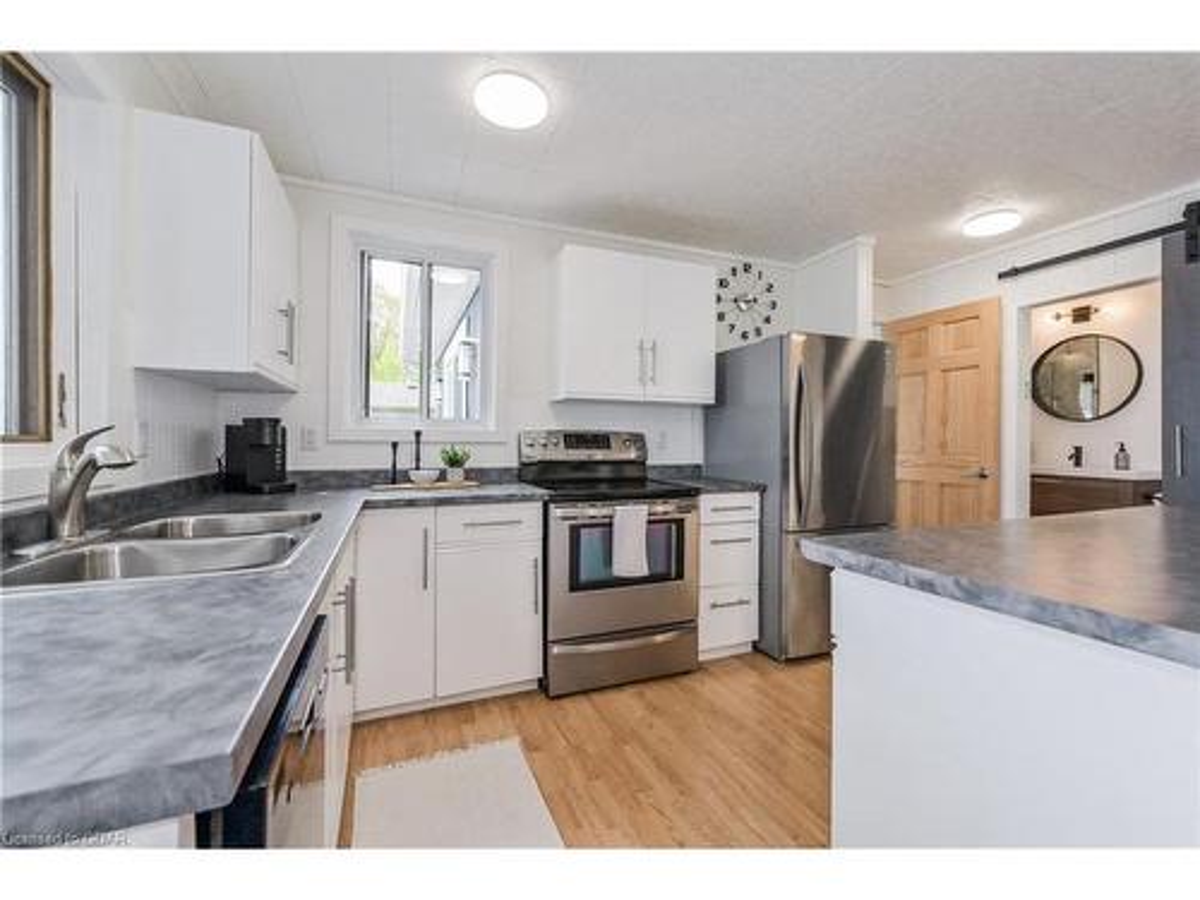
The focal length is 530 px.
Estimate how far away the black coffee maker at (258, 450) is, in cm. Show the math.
Endpoints: (259, 417), (259, 493)
True span: about 31.3 cm
Apparent span = 493 - 417 = 76 px
Depth = focal length * true span / apparent span = 530 * 31.3 / 76 = 218.3 cm
